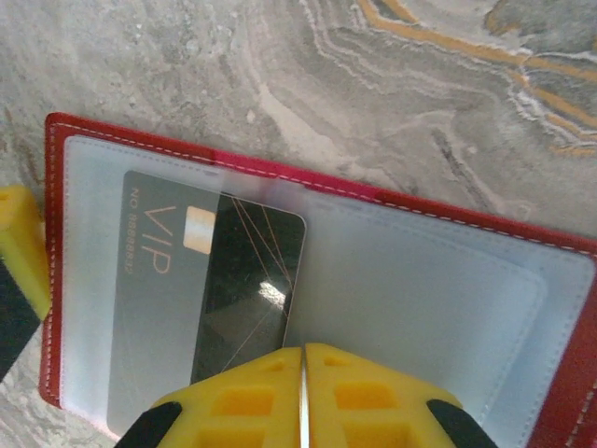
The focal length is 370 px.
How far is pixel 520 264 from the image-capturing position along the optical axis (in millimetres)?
80

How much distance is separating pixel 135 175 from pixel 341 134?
0.061m

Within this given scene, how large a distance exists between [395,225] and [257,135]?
41mm

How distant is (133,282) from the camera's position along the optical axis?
113 millimetres

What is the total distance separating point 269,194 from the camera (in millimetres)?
94

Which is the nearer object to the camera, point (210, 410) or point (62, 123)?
point (210, 410)

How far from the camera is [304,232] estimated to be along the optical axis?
93 mm

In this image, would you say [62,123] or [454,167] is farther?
[62,123]

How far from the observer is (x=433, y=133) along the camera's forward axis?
0.265 feet

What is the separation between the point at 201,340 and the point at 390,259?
6.0cm

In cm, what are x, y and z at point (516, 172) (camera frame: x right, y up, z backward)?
(4.6, 1.1, -7.7)

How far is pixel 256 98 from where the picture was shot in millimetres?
92

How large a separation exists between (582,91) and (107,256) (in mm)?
129

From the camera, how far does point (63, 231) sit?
0.389ft

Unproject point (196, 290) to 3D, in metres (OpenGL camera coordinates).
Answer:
(-0.030, -0.019, -0.105)

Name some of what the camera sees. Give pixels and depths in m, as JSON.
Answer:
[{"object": "red card holder", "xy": [419, 299], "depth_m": 0.087}]

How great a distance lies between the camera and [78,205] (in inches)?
4.52
